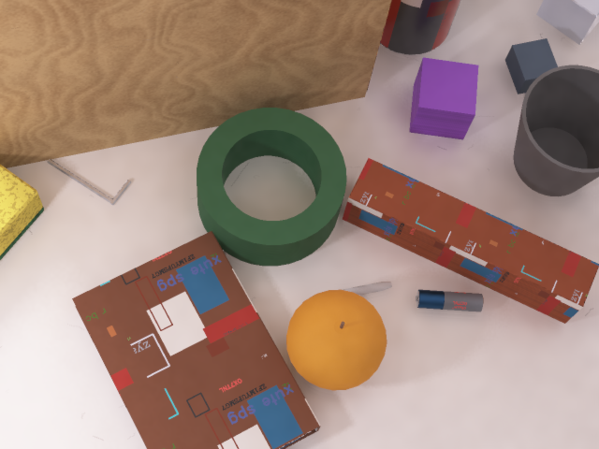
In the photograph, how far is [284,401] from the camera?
79.3cm

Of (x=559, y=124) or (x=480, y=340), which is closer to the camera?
(x=480, y=340)

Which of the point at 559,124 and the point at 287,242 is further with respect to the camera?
the point at 559,124

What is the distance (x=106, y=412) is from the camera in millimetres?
801

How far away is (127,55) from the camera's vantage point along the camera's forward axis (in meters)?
0.755

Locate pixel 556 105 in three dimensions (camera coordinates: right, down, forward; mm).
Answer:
(209, -97, 884)

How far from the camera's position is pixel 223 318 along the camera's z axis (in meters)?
0.812

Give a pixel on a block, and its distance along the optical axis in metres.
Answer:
(529, 63), 0.907 metres

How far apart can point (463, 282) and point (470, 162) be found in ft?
0.344

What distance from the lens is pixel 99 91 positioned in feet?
2.592

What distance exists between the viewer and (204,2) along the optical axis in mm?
717

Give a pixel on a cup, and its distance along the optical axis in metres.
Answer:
(560, 131), 0.909 metres

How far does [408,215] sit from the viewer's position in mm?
825

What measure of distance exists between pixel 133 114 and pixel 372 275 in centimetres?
22.3

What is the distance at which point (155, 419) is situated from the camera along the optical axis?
78.1cm

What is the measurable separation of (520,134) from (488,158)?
0.198 ft

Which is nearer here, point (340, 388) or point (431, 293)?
point (340, 388)

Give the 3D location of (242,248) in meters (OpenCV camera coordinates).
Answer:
(-0.043, 0.018, 0.824)

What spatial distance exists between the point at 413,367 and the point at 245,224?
168 mm
